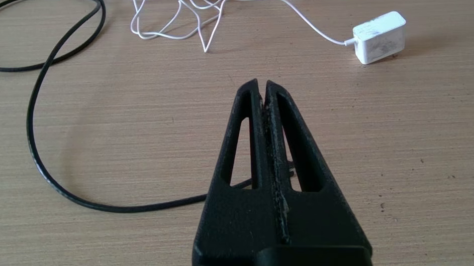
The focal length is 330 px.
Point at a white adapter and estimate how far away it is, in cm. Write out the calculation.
Position in the image: (377, 41)
Edge pixels: (370, 20), (386, 57)
Size in pixels = √((386 − 370)² + (57 − 20)²) = 40 px
Actual size ≈ 5.1 cm
Depth = focal length × actual size ÷ size in pixels = 330 × 5.1 ÷ 40 = 42.1 cm
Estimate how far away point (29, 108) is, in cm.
35.1
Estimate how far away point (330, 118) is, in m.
0.35
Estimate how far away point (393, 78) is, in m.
0.39
